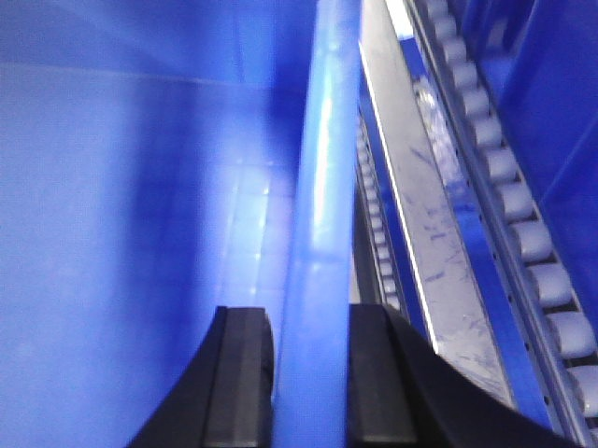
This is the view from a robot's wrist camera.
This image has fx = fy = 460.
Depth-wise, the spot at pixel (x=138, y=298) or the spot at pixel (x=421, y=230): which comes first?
The spot at pixel (x=138, y=298) is in front.
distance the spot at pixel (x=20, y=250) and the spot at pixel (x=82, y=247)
It's about 1.8 inches.
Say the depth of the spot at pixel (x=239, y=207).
The depth is 11.6 inches.
